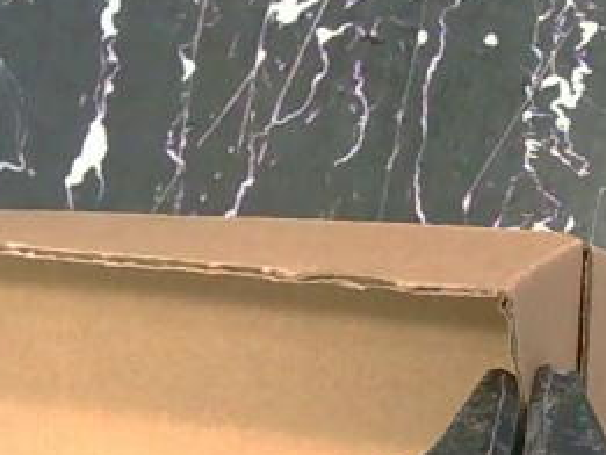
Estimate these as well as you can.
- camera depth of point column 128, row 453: 21 cm
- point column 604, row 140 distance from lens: 35 cm
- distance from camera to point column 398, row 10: 39 cm
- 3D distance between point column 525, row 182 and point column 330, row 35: 10 cm
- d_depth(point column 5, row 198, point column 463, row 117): 8 cm
